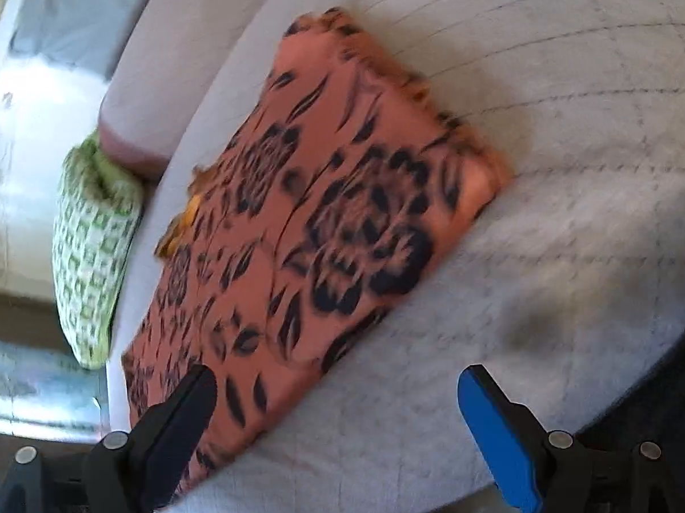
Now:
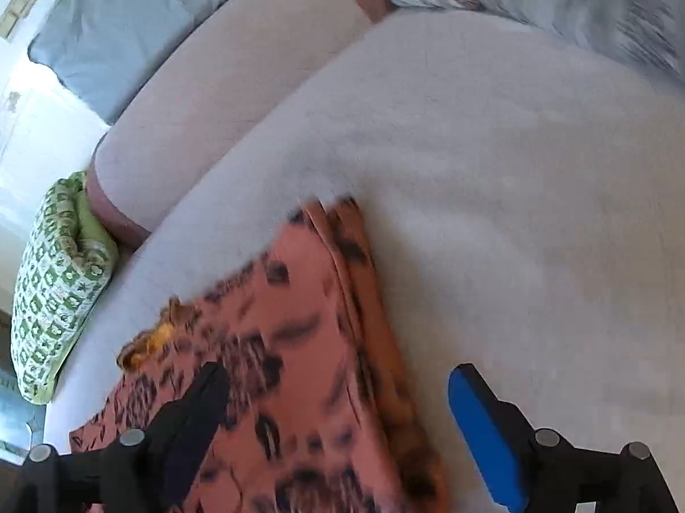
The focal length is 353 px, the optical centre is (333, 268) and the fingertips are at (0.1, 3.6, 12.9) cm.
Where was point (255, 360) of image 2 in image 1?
[274, 143]
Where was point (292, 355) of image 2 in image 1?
[306, 114]
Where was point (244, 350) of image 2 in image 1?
[263, 144]
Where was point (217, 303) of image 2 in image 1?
[236, 143]
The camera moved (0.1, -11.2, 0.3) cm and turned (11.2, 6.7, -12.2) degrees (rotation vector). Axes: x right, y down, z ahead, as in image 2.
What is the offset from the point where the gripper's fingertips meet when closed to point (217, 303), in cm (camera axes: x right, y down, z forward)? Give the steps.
In image 1: (236, 143)
Lens distortion: too large to triangulate
Estimated depth: about 32.0 cm
Right of the camera: about -11.0 cm
Down from the camera: about 3.3 cm
From the fingertips = (right, down, depth) - fingertips = (-11.0, 3.3, 32.0) - (0.1, 3.6, 12.9) = (-11.1, -0.3, 19.1) cm
Between the fingers? no
